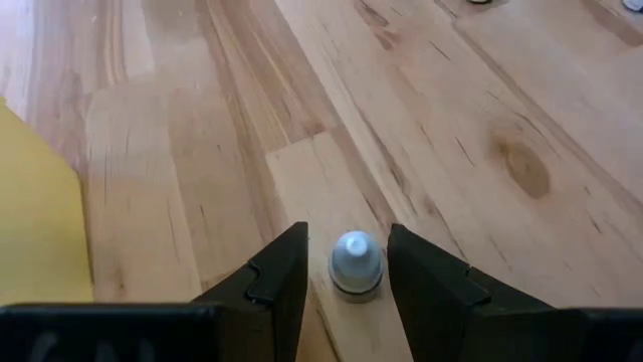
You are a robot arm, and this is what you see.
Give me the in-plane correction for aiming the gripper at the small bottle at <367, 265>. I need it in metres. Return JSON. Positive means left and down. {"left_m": -0.003, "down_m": 0.003}
